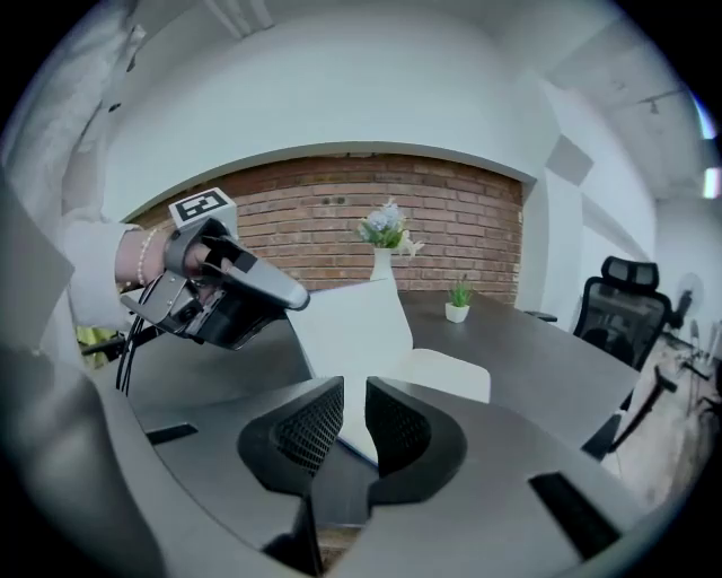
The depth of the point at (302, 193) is 74.5 centimeters.
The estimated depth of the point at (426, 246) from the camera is 79.2 centimeters.
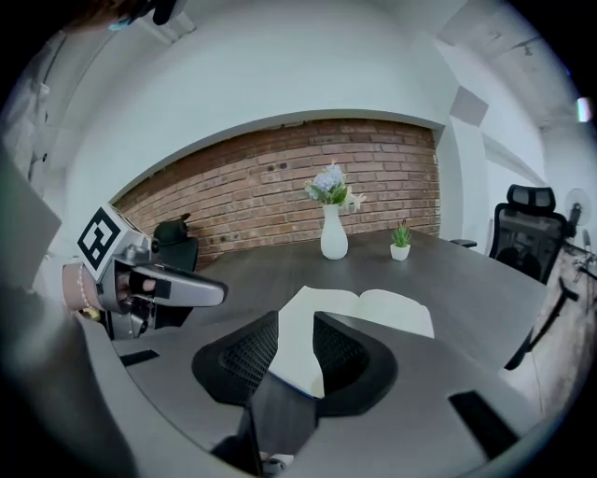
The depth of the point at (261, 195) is 76.7 centimeters.
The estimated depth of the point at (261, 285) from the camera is 41.4 centimeters.
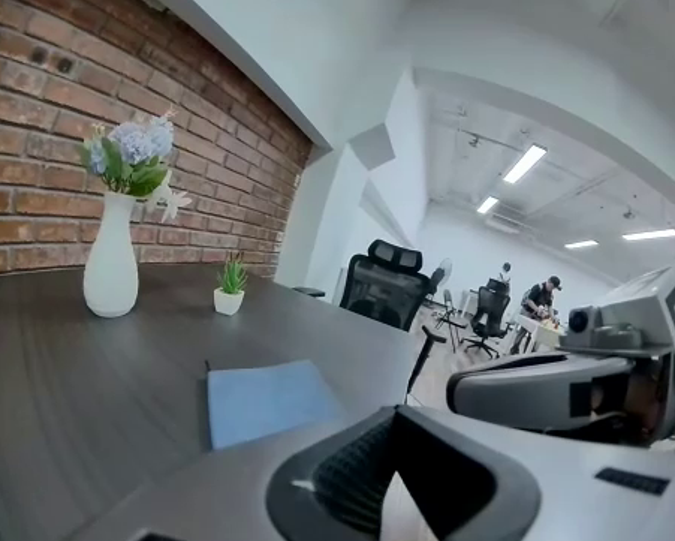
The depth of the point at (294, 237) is 123.3 centimeters.
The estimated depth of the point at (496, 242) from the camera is 408.3 centimeters.
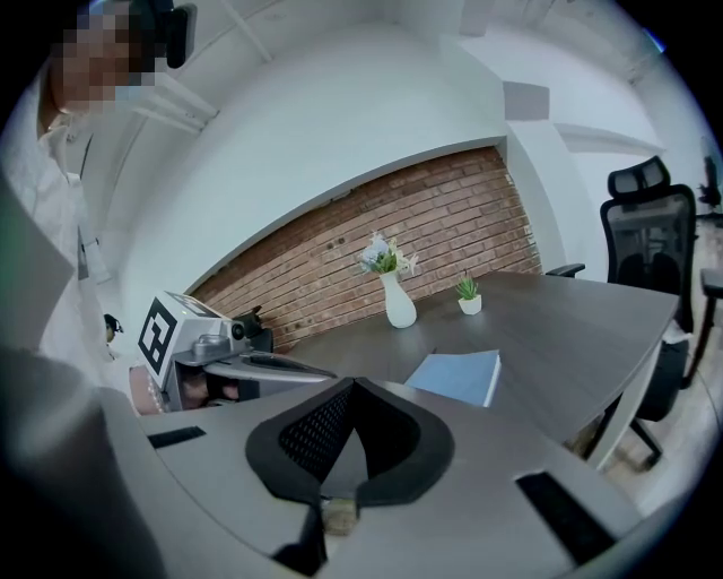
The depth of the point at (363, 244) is 88.0 centimeters.
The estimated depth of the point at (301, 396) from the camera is 7.6 centimeters.
